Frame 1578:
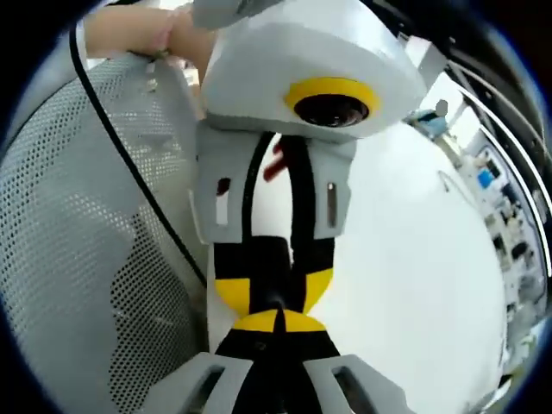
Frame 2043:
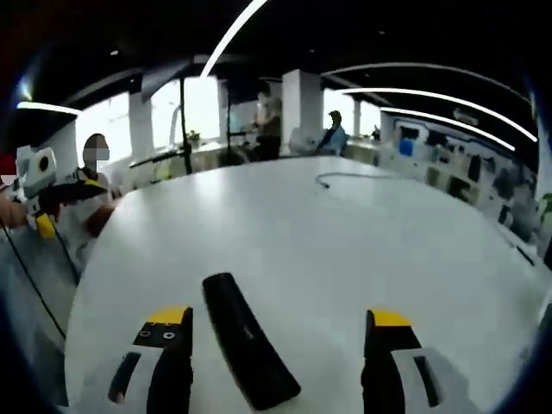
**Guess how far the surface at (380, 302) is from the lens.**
16.6 centimeters

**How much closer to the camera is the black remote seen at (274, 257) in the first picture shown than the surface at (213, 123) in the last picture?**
284.2 centimeters

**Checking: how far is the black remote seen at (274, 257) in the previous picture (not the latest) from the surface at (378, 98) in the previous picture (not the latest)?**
12.4 centimeters

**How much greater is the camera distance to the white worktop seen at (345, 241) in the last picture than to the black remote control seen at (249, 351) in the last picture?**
15.3 centimeters

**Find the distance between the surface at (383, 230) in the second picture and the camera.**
29.6 centimeters

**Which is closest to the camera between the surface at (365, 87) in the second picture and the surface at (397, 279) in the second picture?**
The surface at (397, 279) in the second picture

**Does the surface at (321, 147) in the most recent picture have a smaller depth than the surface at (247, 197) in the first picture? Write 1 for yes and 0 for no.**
0

